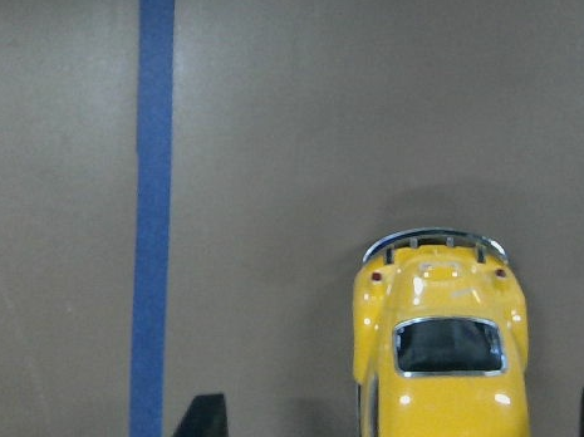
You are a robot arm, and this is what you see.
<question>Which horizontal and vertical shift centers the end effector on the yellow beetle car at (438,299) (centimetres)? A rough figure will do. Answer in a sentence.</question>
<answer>Correction is 1 centimetre to the right and 3 centimetres up.</answer>
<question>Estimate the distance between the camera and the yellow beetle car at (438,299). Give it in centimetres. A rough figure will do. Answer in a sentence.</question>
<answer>It's 15 centimetres away.</answer>
